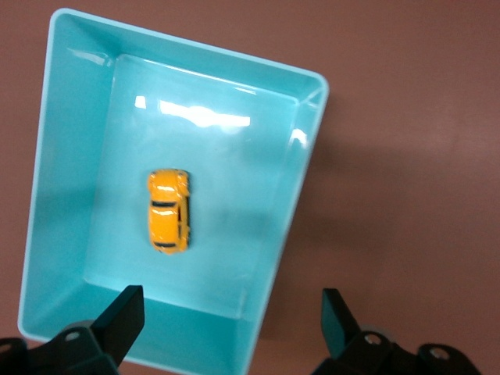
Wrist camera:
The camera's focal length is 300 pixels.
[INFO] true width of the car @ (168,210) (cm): 4.7
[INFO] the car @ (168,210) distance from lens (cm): 34.8
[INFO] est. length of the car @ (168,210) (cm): 10.3
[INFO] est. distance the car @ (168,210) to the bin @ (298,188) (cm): 15.5
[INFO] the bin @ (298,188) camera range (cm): 28.4
